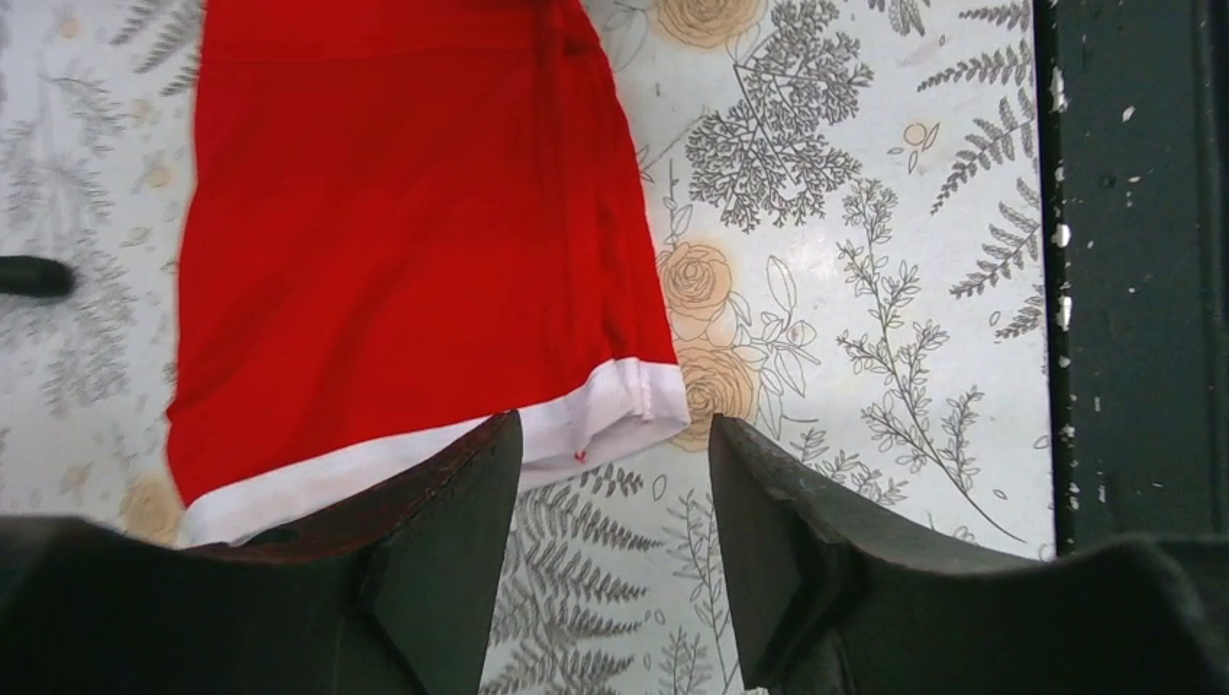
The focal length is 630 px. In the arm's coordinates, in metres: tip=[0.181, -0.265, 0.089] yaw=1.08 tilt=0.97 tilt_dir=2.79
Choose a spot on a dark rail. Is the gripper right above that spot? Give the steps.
Dark rail: pixel (1132, 261)
Going straight down, the gripper lands at: (652, 424)
Offset right in the picture ≈ 0.155 m
Offset up in the picture ≈ 0.053 m
Picture right, in the arm's axes = (cos(yaw), sin(yaw)) = (cos(1.08), sin(1.08)) = (0.471, 0.882)
Picture up, in the arm's axes = (-sin(yaw), cos(yaw)) = (-0.882, 0.471)
Move = offset right · picture right + offset up · picture up = 0.155 · (0.471, 0.882) + 0.053 · (-0.882, 0.471) = (0.026, 0.162) m
New position = tip + move = (0.181, -0.265) + (0.026, 0.162) = (0.207, -0.103) m
Length of the move = √(0.026² + 0.162²) = 0.164 m
Lined up (within 0.02 m)? 0.164 ≥ 0.02, so no
